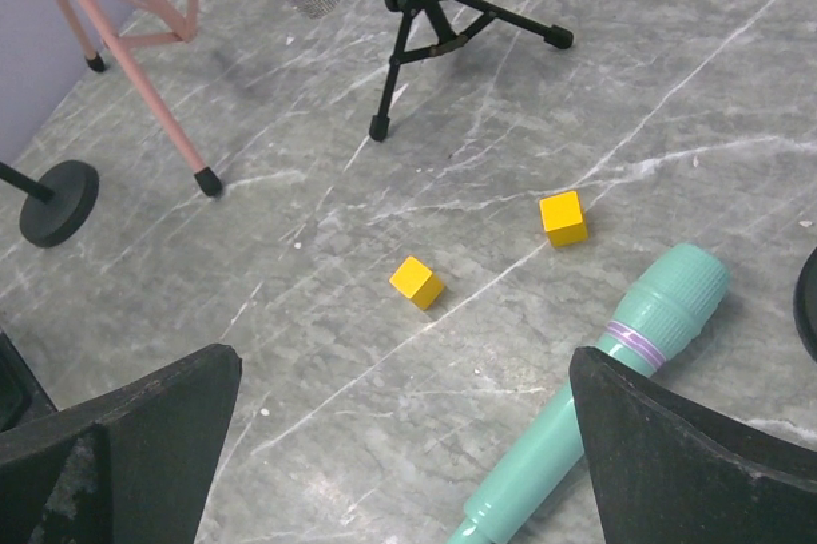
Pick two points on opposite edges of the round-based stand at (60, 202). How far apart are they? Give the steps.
Actual span ≈ 10.8 cm
Edge pixels: (33, 244), (86, 164)
Apparent span = √((86 - 33)² + (244 - 164)²) = 96 px
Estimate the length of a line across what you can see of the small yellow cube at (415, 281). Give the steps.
Actual span ≈ 3.2 cm
Edge pixels: (400, 268), (434, 297)
Apparent span = √((434 - 400)² + (297 - 268)²) = 45 px
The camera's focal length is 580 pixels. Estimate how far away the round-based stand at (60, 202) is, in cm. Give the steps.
Depth = focal length × actual span / apparent span = 580 × 10.8 / 96 = 65.2 cm
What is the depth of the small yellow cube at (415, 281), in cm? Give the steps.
Depth = focal length × actual span / apparent span = 580 × 3.2 / 45 = 41.2 cm
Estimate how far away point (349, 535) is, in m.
0.38
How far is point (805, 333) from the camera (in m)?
0.32
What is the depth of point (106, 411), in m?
0.10
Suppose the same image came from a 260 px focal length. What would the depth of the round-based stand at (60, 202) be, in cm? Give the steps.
Depth = focal length × actual span / apparent span = 260 × 10.8 / 96 = 29.2 cm
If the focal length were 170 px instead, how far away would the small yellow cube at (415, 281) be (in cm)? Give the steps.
Depth = focal length × actual span / apparent span = 170 × 3.2 / 45 = 12.1 cm
